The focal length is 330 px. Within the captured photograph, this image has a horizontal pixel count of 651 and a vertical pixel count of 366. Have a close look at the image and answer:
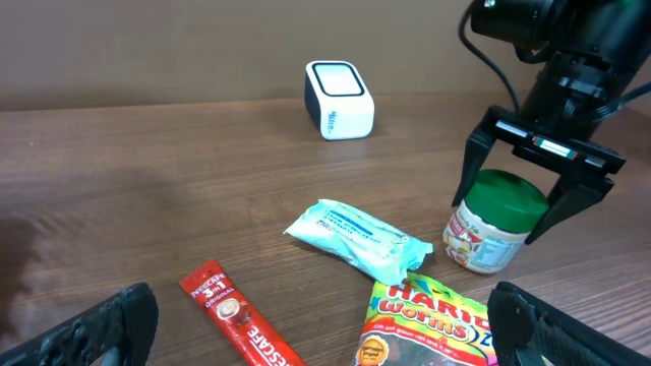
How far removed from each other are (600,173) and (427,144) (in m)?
0.303

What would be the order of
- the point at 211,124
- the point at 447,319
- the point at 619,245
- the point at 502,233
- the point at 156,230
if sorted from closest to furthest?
1. the point at 447,319
2. the point at 502,233
3. the point at 156,230
4. the point at 619,245
5. the point at 211,124

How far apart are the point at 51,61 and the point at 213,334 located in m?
0.490

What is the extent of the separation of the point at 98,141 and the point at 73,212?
15.0cm

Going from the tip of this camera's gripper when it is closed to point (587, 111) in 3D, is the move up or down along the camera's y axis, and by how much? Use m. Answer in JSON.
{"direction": "up", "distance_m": 0.088}

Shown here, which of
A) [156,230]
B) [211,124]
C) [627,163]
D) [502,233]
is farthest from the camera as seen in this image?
[627,163]

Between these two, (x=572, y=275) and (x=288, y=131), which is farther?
(x=288, y=131)

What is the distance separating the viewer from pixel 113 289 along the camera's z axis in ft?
0.897

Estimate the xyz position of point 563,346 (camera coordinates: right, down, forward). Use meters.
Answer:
(0.048, 0.033, 0.067)

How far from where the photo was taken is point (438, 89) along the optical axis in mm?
750

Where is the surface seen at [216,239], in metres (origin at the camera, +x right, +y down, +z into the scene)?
(-0.110, 0.056, 0.329)

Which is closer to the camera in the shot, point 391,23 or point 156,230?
point 156,230

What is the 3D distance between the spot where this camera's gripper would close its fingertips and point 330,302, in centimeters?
20.2

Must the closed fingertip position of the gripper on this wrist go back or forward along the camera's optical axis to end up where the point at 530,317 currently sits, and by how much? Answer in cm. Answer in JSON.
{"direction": "back", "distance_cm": 1.9}

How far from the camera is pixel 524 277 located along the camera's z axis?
1.084 feet

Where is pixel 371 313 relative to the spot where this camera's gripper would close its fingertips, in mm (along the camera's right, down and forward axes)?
(37, 69, 165)

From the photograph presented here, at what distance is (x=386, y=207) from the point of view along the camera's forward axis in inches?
15.62

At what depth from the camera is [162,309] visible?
264 mm

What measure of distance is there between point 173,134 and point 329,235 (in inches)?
12.12

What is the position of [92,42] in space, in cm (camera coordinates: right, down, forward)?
(-34.6, -20.9, 48.2)

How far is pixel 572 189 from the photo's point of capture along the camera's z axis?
10.10 inches

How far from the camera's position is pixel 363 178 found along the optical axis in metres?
0.442

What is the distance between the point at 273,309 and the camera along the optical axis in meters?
0.273

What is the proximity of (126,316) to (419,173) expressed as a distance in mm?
428

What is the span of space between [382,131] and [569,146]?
0.329m

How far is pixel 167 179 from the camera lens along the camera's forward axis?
0.398m

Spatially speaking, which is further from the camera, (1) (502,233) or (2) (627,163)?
(2) (627,163)
